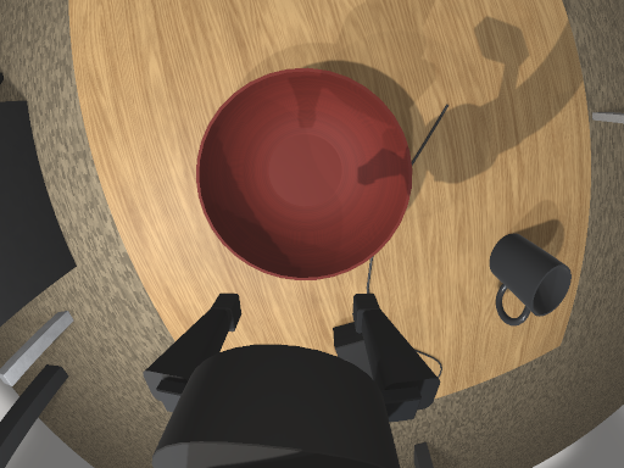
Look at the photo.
Guess how far the mug seen at <525, 277> is from the lens. Report lengths in mm. Roughly is fine. Number only.

245

Guess how far the bowl seen at <304, 174> is from the lens. Report lengths in mm. Roughly is fine. Number only.

285

Guess how far the block seen at <351, 346> is from the lens. Report lengths in mm. Roughly is fine. Number only.

316

Guess how far the point at <579, 363> is from the lens. Report lengths in mm. Roughly is fine. Number only.

1301

Guess how far the point at <508, 93> is from the lens. Report lengths in mm. Roughly is fine. Number only.

247

Guess how far the point at <67, 360> is from the lens. Report lengths in mm. Roughly is fine. Number only.

1312

what is distance between the point at <471, 11> and the bowl seen at <304, 174>
Report lengths in mm. Roughly is fine. Number only.

281

The point at <471, 11> and the point at <94, 356>: how much farther off is the second one? Report lengths in mm. Roughly is fine. Number only.

1042

